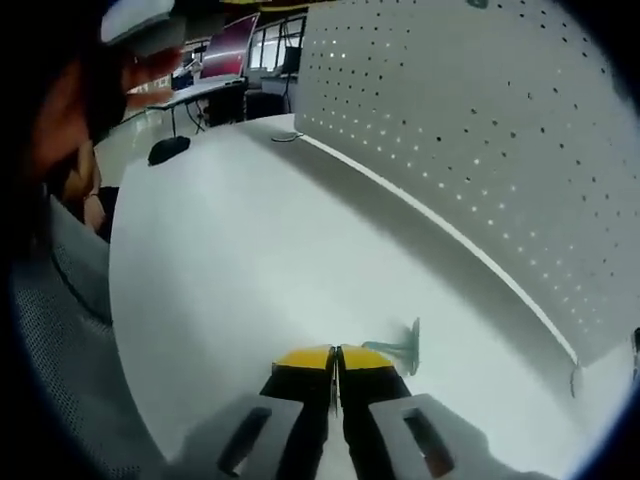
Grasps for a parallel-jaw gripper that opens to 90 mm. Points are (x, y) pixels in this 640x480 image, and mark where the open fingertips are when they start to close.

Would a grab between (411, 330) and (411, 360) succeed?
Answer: No

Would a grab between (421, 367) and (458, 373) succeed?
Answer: No

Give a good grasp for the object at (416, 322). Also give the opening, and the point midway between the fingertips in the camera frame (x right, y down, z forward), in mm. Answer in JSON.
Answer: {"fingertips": [[396, 342], [425, 347]], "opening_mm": 26, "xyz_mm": [61, 77, 142]}

